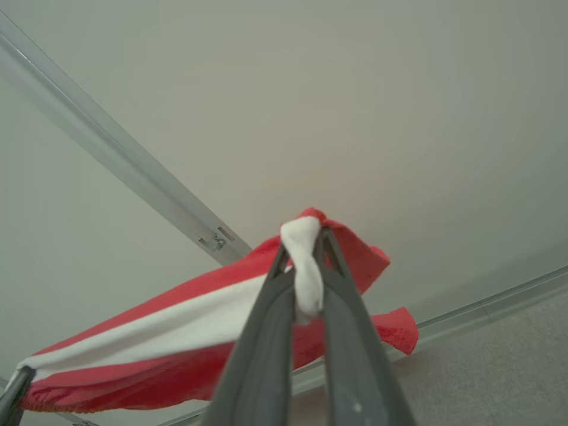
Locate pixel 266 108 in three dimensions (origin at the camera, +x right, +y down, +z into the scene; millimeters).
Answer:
(-23, -142, 399)

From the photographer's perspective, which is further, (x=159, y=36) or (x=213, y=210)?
(x=213, y=210)

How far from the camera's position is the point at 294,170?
44.0cm

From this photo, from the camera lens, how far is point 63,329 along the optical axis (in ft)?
2.417

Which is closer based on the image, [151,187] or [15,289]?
[151,187]

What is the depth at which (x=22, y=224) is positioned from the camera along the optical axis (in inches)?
22.07

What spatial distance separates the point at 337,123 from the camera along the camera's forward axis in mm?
395

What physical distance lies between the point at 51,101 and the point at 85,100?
0.054 meters

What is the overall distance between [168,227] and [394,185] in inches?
15.31

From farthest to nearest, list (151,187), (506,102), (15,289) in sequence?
(15,289) > (151,187) > (506,102)

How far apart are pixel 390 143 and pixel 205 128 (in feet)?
0.864

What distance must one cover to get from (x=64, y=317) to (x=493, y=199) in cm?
92.4

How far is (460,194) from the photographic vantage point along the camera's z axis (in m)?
0.423

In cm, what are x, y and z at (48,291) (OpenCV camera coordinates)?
(-52.3, 17.4, 65.9)

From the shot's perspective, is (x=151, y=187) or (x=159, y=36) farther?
(x=151, y=187)

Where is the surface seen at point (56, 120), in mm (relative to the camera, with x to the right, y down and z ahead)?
(-341, -138, 444)

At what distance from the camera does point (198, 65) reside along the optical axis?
382 mm

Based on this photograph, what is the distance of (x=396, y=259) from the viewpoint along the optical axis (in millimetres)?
502

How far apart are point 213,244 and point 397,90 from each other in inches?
15.30

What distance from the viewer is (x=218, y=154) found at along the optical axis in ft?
1.456

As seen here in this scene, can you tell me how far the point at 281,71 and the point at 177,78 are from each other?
0.460 ft

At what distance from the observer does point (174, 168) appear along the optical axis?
0.467 meters

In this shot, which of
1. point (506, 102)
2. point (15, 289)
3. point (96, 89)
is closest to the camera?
point (506, 102)
